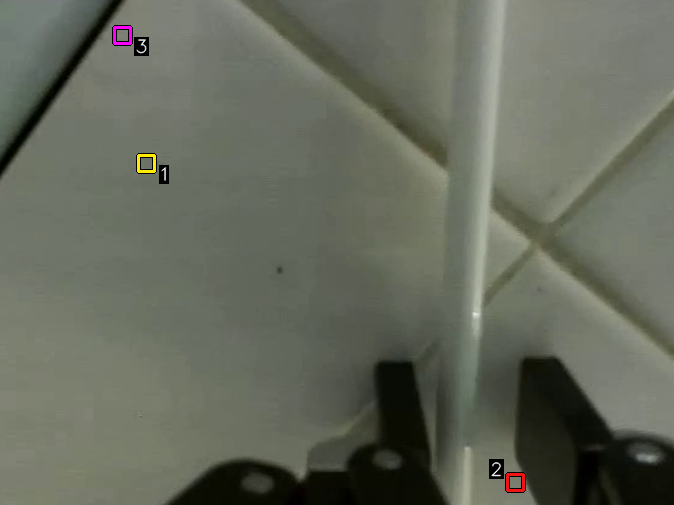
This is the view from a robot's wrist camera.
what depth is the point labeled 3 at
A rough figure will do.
6 in
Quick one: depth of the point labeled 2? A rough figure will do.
7 in
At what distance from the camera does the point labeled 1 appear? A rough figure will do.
6 in
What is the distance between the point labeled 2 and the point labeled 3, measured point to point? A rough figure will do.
4 in
